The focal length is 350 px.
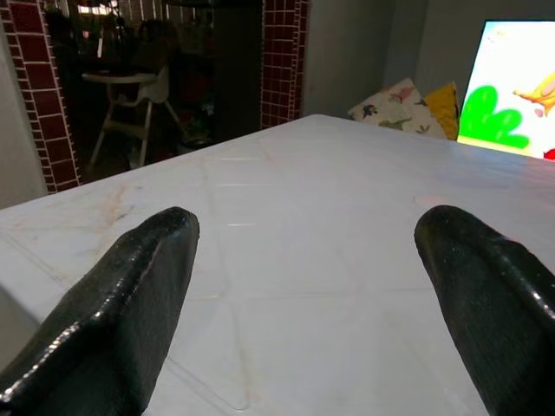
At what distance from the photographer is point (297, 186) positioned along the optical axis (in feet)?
1.624

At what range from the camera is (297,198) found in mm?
459

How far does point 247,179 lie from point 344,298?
267 millimetres

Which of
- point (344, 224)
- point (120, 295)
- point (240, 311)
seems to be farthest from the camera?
point (344, 224)

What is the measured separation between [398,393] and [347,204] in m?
0.267

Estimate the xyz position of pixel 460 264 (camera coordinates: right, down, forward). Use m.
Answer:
(0.041, 0.014, 0.079)

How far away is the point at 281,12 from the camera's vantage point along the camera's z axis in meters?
1.284

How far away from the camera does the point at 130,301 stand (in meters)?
0.061

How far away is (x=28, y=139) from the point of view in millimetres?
739

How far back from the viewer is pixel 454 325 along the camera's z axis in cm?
8.3

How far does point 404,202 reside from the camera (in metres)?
0.464

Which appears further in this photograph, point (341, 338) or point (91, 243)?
point (91, 243)

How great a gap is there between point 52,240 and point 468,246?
0.379 m

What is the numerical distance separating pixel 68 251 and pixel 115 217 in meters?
0.070

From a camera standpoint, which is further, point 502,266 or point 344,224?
point 344,224

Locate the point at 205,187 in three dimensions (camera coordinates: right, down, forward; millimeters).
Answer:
(-97, -21, 475)

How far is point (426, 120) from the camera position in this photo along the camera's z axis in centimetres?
122.4

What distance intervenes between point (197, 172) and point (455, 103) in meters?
1.059

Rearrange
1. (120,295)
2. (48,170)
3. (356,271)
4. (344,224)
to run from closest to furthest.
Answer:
(120,295), (356,271), (344,224), (48,170)

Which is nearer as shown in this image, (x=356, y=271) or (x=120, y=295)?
(x=120, y=295)

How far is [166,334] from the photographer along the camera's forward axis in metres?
0.080

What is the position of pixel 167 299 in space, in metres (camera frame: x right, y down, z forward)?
(-0.025, 0.022, 0.079)

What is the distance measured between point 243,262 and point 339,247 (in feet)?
0.330
